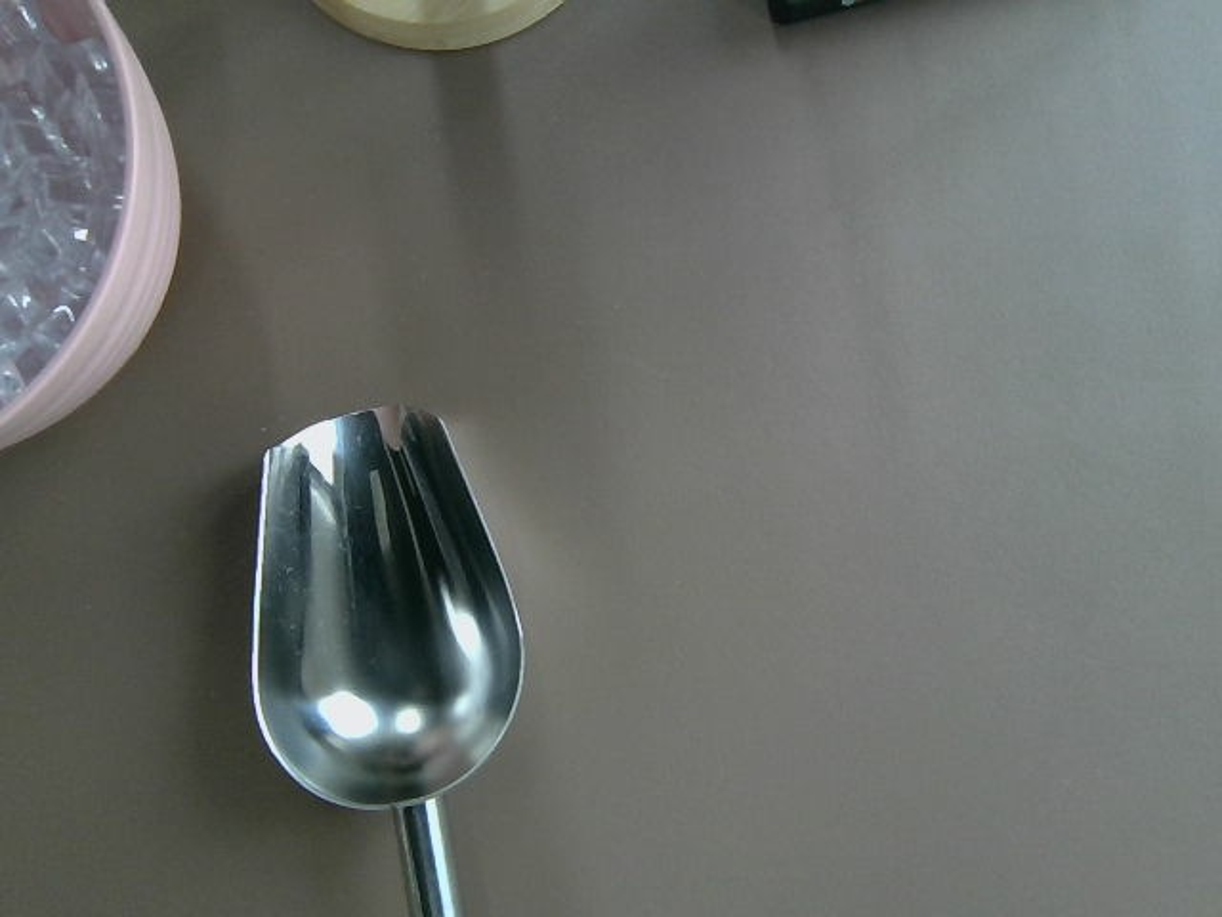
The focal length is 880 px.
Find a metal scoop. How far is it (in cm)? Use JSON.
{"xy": [388, 631], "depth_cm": 33.6}
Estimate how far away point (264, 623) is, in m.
0.326
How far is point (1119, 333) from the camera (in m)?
0.357
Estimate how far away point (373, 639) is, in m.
0.335
